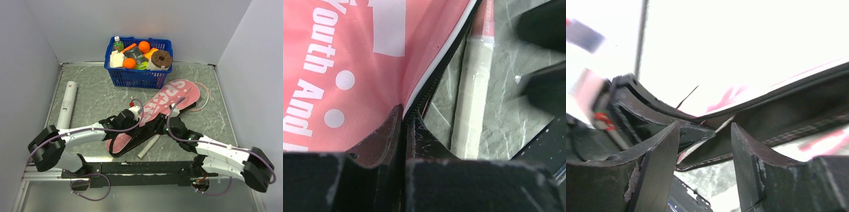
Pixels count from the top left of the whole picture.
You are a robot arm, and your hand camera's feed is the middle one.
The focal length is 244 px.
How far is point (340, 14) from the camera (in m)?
0.174
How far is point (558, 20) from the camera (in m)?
0.111
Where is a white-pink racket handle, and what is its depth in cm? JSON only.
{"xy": [474, 101], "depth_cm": 21.3}
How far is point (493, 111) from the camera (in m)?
0.250
